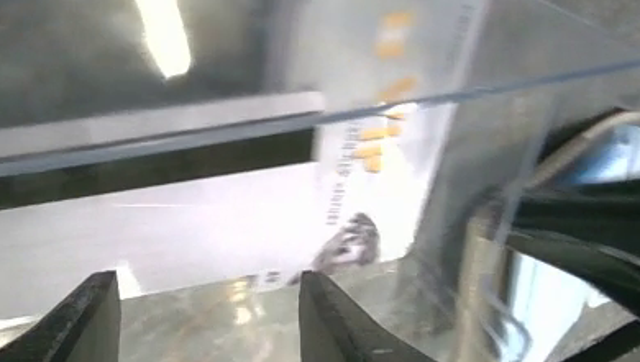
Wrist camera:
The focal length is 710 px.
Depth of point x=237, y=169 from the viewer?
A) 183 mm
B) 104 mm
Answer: A
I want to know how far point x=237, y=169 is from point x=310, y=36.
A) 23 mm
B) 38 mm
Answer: B
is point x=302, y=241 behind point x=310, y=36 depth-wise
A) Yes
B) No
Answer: A
